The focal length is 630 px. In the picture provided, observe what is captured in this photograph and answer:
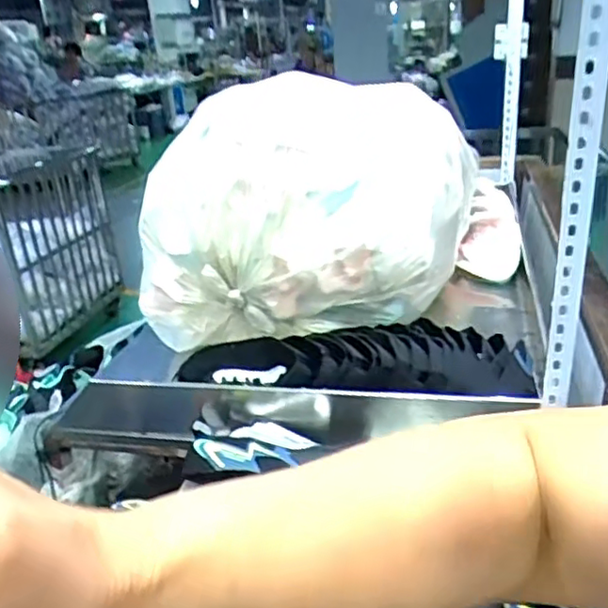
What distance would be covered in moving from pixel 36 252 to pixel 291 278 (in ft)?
6.451

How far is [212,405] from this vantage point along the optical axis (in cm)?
93.5

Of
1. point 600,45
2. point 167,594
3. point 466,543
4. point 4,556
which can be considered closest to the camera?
point 4,556

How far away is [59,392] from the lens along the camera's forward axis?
4.221ft

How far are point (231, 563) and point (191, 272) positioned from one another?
0.866 metres

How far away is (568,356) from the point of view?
0.766 m

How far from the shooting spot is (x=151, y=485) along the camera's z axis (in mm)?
1337

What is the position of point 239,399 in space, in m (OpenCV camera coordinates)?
(-0.095, 0.140, 0.923)

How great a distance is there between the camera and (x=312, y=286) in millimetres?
1002

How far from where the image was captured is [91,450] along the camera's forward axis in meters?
1.058

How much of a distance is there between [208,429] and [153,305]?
278mm

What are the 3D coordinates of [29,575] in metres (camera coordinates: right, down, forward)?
(-0.058, 0.058, 0.134)

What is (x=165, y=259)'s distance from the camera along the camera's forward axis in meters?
1.051

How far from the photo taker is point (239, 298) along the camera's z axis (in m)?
1.019

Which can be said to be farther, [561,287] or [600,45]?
[561,287]

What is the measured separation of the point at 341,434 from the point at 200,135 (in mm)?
575

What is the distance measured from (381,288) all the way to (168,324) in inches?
14.88

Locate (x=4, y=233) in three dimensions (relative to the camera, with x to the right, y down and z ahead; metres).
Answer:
(-1.214, -0.284, 2.548)

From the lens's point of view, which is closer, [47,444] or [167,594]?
[167,594]

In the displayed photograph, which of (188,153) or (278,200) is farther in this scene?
(188,153)

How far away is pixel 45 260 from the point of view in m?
2.638

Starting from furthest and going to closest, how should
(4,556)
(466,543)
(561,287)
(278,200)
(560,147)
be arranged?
(560,147), (278,200), (561,287), (466,543), (4,556)

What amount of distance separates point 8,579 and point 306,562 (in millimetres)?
108
